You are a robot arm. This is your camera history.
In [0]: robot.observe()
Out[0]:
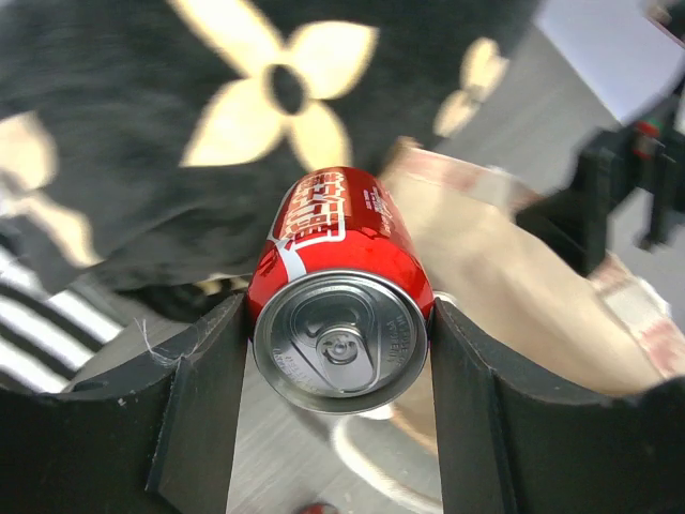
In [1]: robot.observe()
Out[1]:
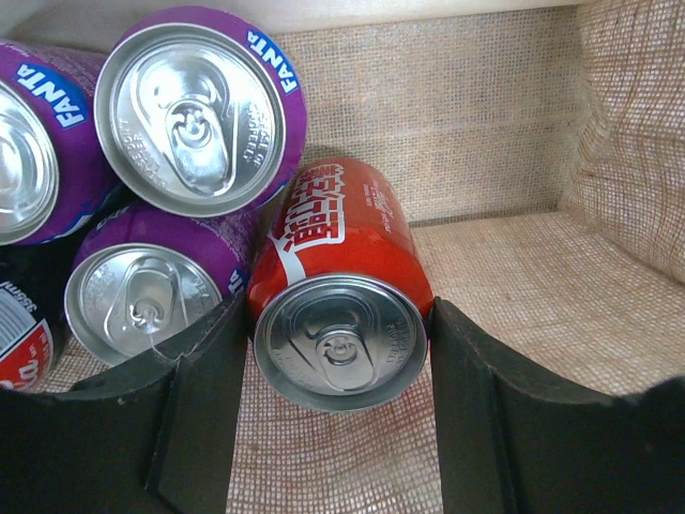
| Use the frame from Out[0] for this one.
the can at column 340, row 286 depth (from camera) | 11.7 cm. |
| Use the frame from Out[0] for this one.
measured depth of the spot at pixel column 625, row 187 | 23.5 cm. |
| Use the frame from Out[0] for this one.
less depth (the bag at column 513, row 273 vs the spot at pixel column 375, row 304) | The spot at pixel column 375, row 304. |
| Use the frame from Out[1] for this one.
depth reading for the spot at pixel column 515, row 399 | 7.1 cm. |
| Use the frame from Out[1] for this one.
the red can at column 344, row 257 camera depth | 11.8 cm. |
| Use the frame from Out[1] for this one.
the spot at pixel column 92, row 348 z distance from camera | 14.3 cm. |
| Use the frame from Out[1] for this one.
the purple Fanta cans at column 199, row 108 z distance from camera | 11.6 cm. |
